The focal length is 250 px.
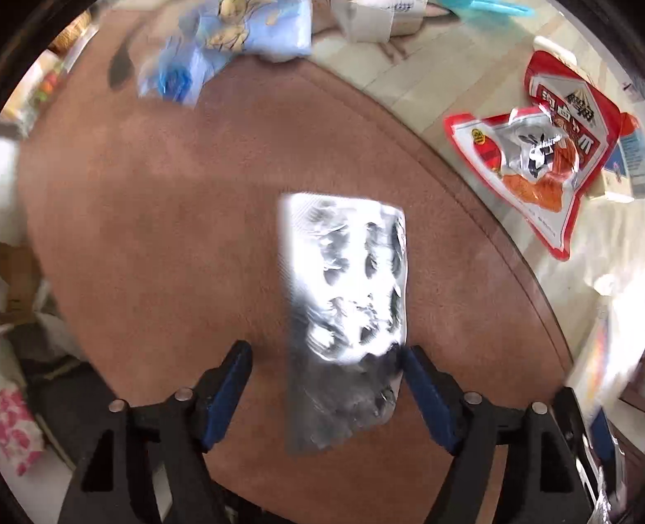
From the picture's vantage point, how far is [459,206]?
12.3 centimetres

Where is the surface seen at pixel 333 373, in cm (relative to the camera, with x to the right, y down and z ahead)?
(0.5, 5.4, 11.5)

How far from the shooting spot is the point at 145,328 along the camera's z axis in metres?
0.133

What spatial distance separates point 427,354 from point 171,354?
0.509ft

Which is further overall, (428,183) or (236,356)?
(428,183)

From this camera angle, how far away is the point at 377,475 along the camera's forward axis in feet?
0.419

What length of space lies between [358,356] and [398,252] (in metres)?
0.054

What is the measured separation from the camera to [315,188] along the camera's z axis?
124 mm

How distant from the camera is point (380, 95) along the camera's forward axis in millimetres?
120

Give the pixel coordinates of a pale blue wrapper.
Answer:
[225,46]

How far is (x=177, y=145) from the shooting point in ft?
0.424

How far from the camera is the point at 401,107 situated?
12.0cm

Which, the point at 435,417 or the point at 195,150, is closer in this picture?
the point at 435,417

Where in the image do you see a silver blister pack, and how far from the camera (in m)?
[344, 285], 0.116 m

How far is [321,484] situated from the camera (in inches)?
5.10

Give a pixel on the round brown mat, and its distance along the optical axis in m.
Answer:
(151, 211), 0.131 m

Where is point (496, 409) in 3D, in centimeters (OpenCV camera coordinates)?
(6.1, 5.1, 6.1)

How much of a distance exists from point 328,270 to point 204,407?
7.8 centimetres

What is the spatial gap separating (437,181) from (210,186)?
0.125 meters

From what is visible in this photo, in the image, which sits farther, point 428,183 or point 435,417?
point 428,183
